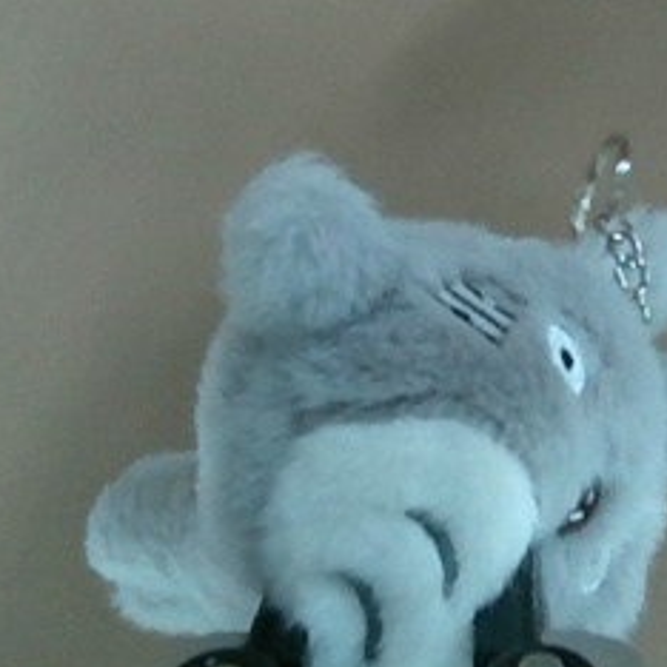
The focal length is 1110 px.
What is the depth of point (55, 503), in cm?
34.0
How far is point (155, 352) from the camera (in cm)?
32.7
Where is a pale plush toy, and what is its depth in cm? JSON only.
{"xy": [437, 403], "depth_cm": 13.7}
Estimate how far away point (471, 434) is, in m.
0.135
